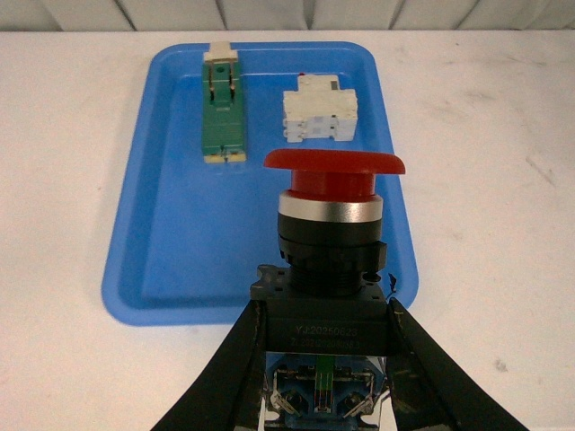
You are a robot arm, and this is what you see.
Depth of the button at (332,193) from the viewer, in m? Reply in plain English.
The range from the camera to the button at (332,193) is 0.091 m.

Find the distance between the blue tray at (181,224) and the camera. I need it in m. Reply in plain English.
The blue tray at (181,224) appears at a camera distance of 0.351 m.

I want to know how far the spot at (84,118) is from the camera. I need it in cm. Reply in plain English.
The camera is separated from the spot at (84,118) by 41.4 cm.

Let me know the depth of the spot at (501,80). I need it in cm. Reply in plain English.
The estimated depth of the spot at (501,80) from the camera is 44.7 cm.

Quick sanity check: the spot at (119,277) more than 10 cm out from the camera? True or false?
true

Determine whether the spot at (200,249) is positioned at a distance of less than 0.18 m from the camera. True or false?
false

